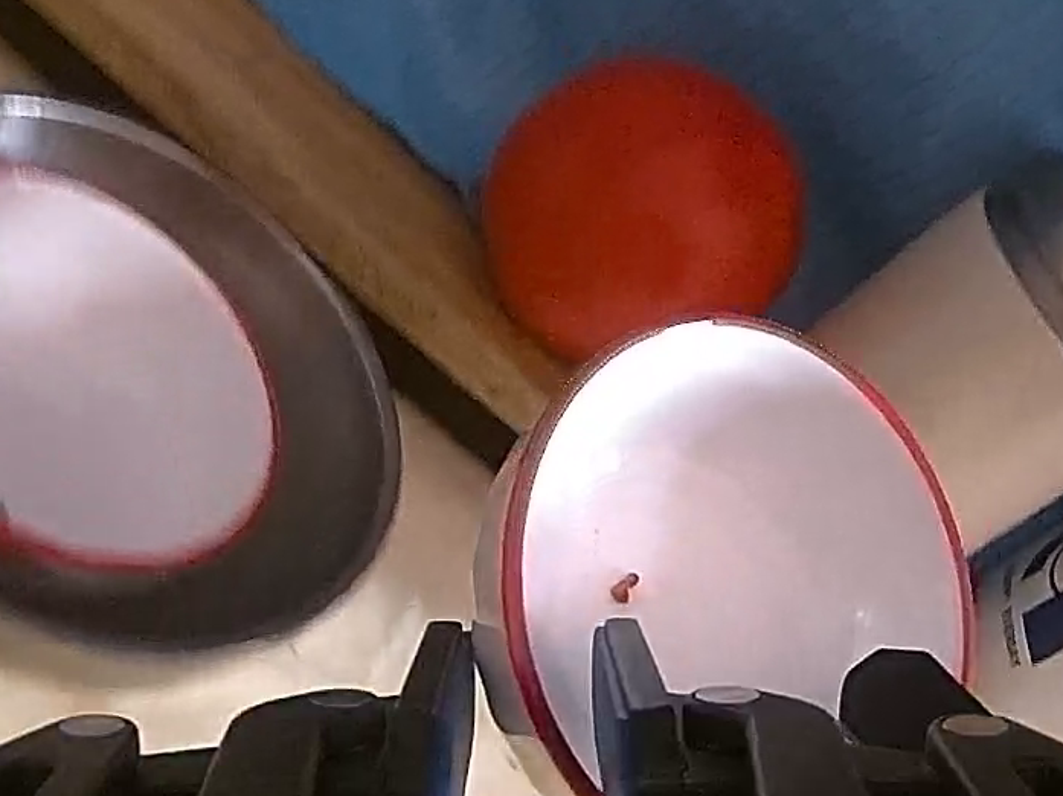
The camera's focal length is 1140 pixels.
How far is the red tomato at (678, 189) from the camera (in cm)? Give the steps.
Actual size ≈ 7.1 cm
Edge pixels: (481, 240), (797, 160)
Apparent size = sqrt((797 - 481)^2 + (240 - 160)^2) = 326 px
Distance from the camera = focal length * actual size / apparent size = 1140 * 7.1 / 326 = 24.8 cm
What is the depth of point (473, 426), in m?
0.257
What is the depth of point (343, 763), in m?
0.098
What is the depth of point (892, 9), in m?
0.217
